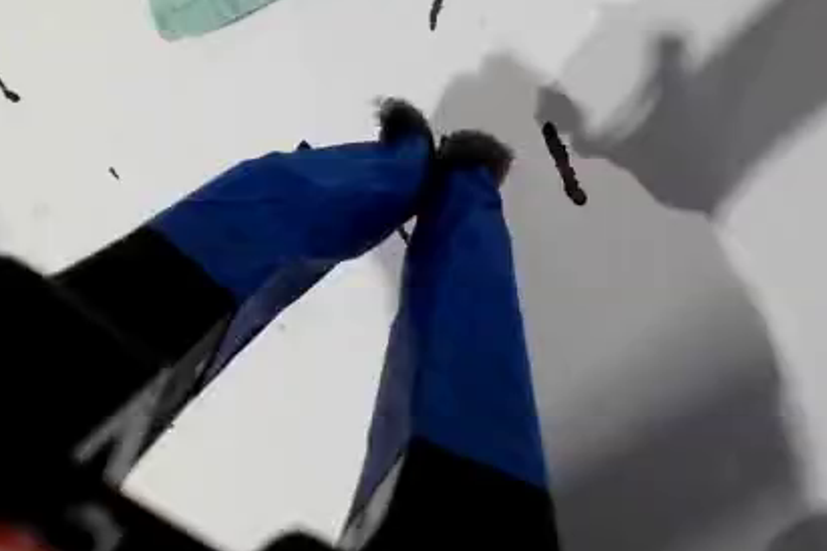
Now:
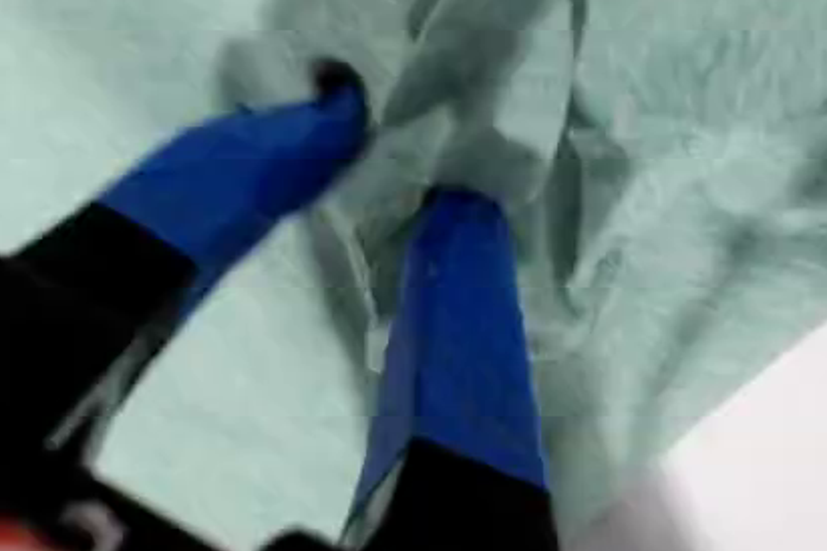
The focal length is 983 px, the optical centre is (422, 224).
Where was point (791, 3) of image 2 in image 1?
out of view
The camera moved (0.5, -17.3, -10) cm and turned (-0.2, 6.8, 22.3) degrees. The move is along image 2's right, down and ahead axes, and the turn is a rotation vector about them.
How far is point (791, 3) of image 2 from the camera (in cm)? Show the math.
In image 1: out of view, so can't triangulate
Depth ~ 15.1 cm
